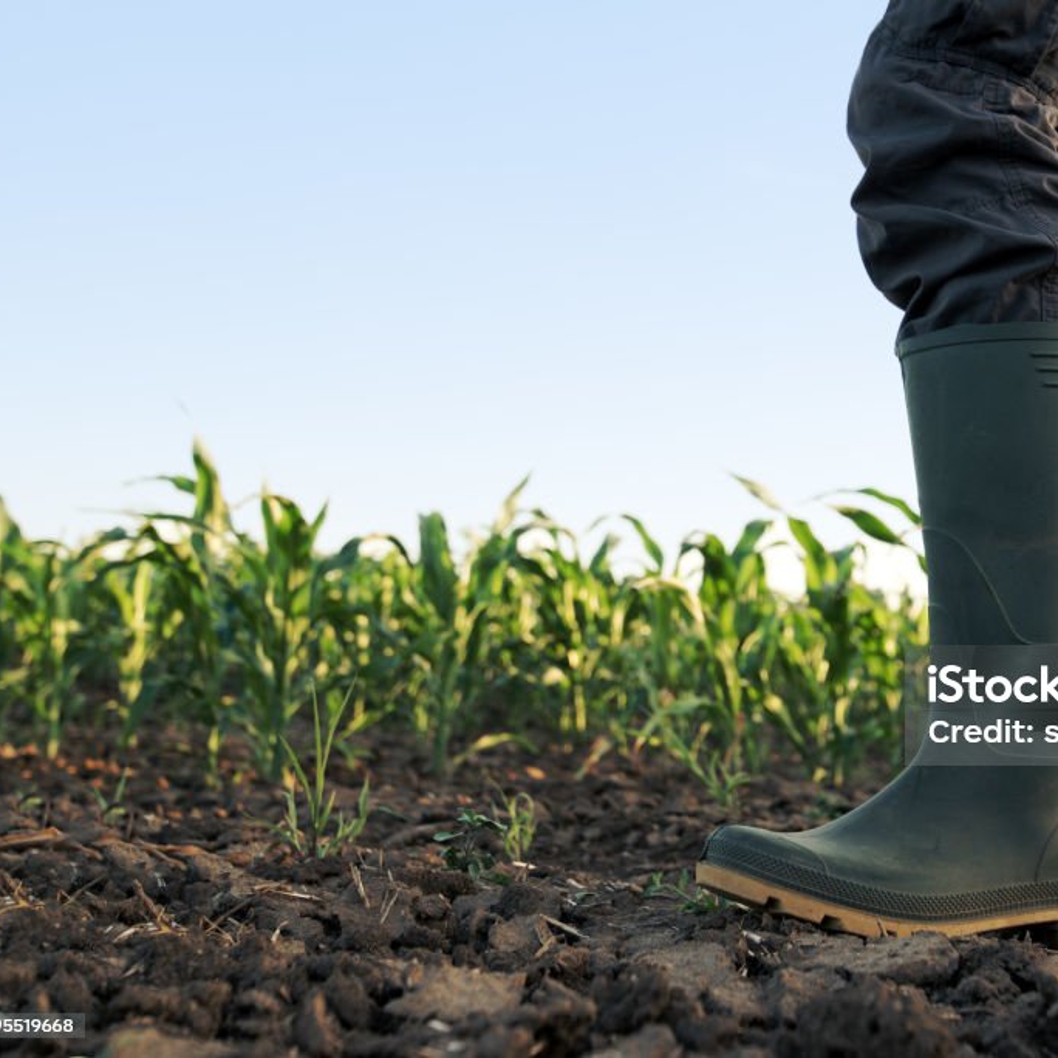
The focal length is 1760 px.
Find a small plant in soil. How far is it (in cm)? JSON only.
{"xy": [317, 792], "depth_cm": 142.8}
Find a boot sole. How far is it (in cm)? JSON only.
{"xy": [866, 924], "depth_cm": 107.3}
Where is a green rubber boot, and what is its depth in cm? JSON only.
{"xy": [996, 587], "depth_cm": 110.9}
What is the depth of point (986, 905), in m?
1.098
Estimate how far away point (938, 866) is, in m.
1.091
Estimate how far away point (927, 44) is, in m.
1.104
